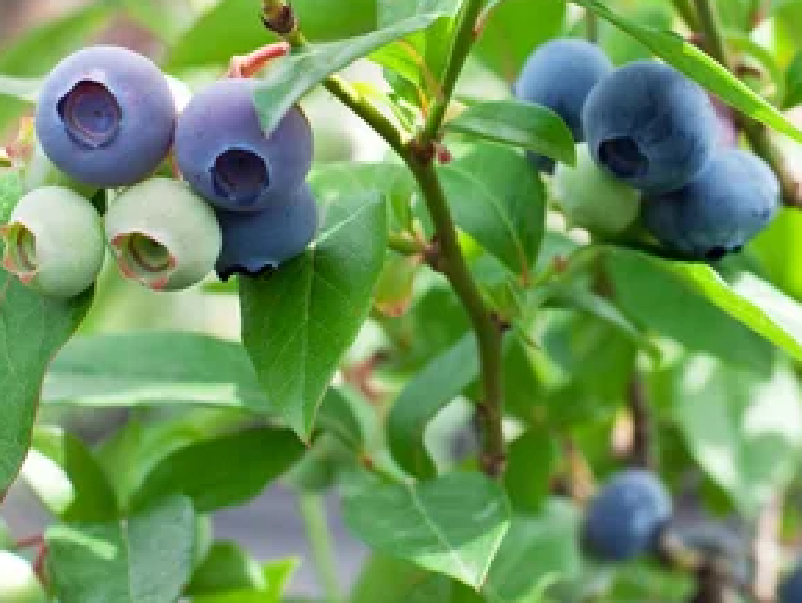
Question: The blueberry @ (240, 148) — depth in millimetres?
Answer: ~277 mm

Question: Does the blueberry @ (240, 148) measure less than 40 mm from side to side? Reply YES or NO.
Answer: YES

Question: Quick check: the cluster of blueberries @ (145, 204) wider than 10 mm? Reply YES or NO.
Answer: YES

Question: Looking at the pale green berry @ (162, 234), how wide is it in millimetres?
Answer: ~13 mm

Question: How wide is the ripe blue berry @ (106, 118) where the fingers would close on it in millimetres?
Answer: ~16 mm

